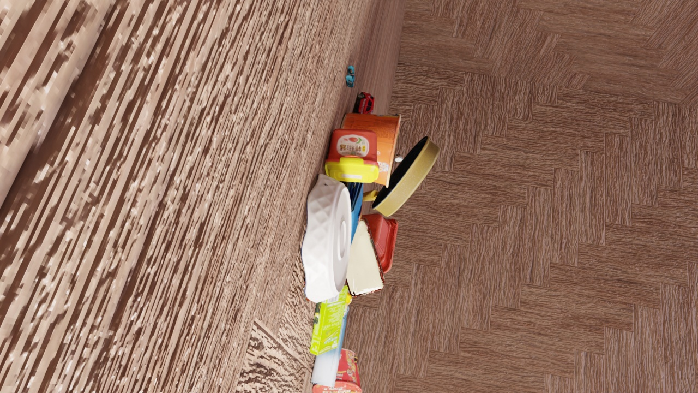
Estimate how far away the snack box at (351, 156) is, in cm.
86.2
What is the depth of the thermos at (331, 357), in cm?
130.8
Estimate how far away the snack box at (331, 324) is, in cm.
115.1
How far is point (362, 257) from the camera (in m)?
1.096
